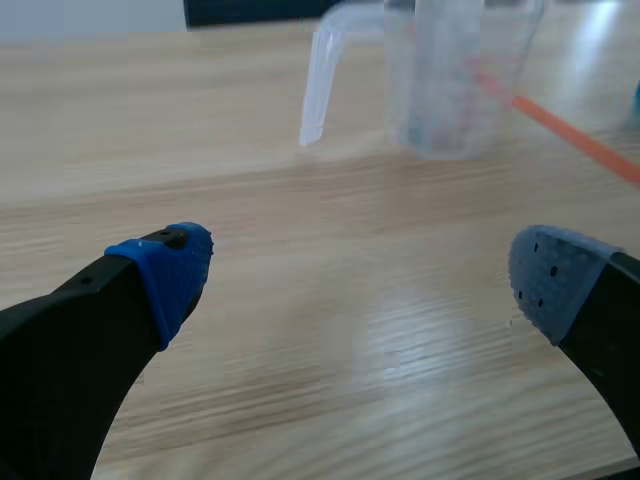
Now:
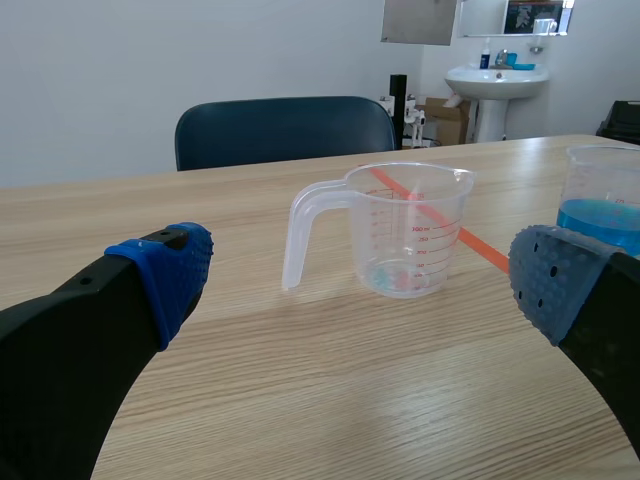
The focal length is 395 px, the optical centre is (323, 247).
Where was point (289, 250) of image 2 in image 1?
[310, 99]
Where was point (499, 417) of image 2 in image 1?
hidden
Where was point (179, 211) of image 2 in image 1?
[189, 69]
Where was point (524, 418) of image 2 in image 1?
hidden
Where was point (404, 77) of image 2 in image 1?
out of view
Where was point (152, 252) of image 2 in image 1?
on the gripper
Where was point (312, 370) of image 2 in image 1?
[332, 230]
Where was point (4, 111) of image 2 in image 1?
out of view
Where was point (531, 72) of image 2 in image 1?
out of view
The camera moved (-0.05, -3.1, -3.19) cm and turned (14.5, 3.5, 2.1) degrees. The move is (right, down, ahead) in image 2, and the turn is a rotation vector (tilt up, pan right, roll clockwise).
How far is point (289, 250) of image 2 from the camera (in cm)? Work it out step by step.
Match in image 1: (310, 99)
Lens distortion: small
Corrected for the turn = (310, 99) rotated by (-14.5, -3.5, -2.1) degrees = (284, 206)
Disparity in y = 206 - 250 = -44 px
Pixels from centre = 206 - 247 = -41 px
Depth = (focal length * move down - pixels from centre * move ahead) / disparity = (395 * (-3.1) - (-41) * (-3.19)) / (-44) = (-1224.5 - 130.79) / (-44) = -1355.29 / (-44) = 30.8 cm
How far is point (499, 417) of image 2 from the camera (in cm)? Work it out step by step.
Match in image 1: hidden, so can't triangulate
Estimated depth ≈ 20.9 cm
